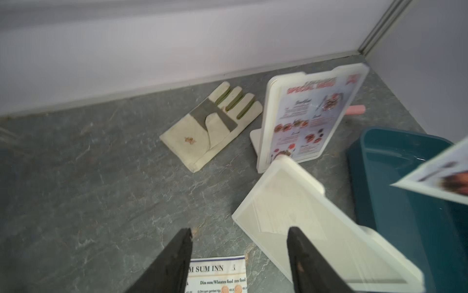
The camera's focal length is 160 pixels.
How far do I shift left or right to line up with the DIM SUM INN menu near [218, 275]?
3.3 cm left
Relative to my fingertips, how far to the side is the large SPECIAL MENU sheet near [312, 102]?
12.9 cm right
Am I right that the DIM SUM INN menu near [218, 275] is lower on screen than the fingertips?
yes
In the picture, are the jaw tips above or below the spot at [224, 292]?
above
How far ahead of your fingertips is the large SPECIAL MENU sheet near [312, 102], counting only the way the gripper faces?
21.4 cm
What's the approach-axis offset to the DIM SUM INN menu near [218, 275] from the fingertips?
10.8 cm
